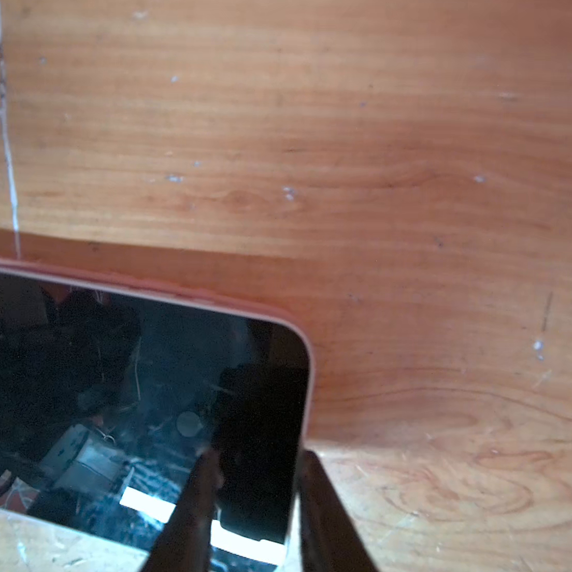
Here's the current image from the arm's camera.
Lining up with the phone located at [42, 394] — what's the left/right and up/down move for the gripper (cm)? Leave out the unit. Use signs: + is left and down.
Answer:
+7.0, -0.1
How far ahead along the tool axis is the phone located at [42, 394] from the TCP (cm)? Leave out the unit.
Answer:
2.5
